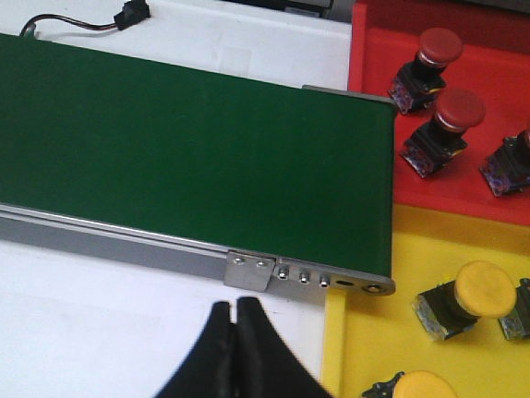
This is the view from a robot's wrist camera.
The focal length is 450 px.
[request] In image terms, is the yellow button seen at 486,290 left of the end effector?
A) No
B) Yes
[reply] A)
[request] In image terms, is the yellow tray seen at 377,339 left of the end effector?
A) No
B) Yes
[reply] A)
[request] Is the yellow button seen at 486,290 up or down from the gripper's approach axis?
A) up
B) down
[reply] B)
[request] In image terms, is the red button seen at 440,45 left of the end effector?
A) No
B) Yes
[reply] A)
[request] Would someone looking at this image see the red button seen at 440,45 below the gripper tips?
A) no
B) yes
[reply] A)
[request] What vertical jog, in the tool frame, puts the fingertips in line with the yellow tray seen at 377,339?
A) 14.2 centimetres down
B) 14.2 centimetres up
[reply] A)
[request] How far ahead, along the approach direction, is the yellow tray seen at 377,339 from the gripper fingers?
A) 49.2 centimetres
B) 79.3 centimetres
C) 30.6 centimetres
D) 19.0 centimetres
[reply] D)
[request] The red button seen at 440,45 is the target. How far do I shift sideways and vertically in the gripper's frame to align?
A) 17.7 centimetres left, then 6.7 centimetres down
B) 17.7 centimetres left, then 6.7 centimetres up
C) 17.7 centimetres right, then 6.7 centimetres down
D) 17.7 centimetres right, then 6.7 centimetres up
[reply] D)
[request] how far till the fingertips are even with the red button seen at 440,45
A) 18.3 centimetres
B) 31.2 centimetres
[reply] B)
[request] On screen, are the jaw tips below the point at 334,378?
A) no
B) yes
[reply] A)
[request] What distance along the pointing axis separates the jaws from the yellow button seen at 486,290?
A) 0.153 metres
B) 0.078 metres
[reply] A)
